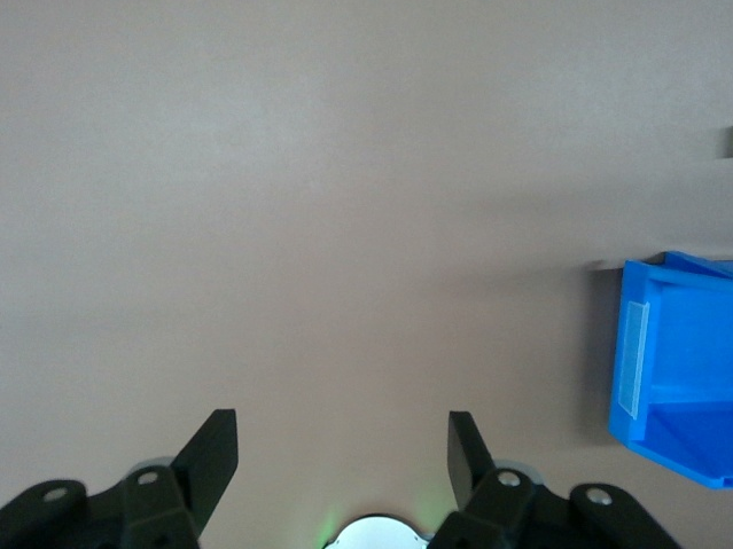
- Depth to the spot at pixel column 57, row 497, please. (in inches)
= 3.9
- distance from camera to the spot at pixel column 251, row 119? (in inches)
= 21.1
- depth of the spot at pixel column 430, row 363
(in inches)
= 23.5
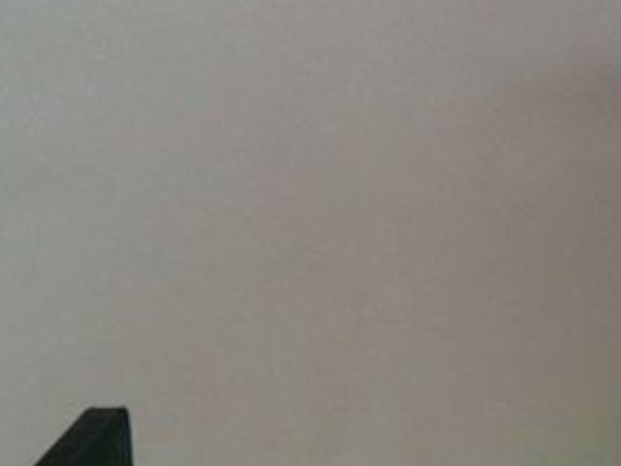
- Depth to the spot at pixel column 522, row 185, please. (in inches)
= 22.1
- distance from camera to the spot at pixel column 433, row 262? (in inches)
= 23.5
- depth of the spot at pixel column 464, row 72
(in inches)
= 21.1
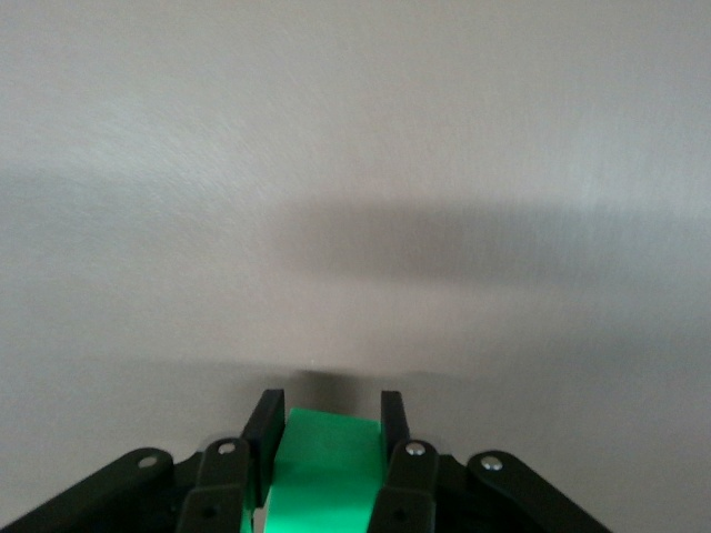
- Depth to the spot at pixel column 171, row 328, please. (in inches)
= 6.8
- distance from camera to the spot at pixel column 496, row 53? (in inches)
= 6.2
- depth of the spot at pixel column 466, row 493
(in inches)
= 4.2
